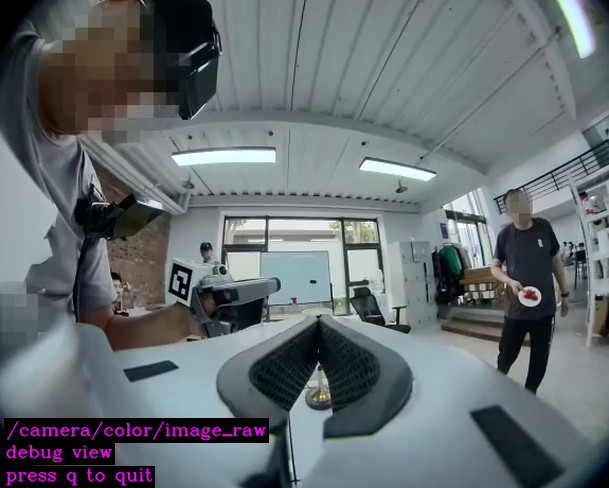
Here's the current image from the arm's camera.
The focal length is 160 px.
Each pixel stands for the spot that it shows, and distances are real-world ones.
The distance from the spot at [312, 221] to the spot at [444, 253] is 3.23 metres.
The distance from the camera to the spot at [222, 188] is 2.83 metres.
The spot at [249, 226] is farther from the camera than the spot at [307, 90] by 2.26 metres.
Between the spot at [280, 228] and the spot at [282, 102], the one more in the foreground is the spot at [282, 102].
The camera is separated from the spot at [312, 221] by 3.59 metres.
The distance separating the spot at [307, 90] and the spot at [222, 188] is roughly 2.34 metres.
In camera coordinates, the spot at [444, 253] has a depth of 3.00 metres.
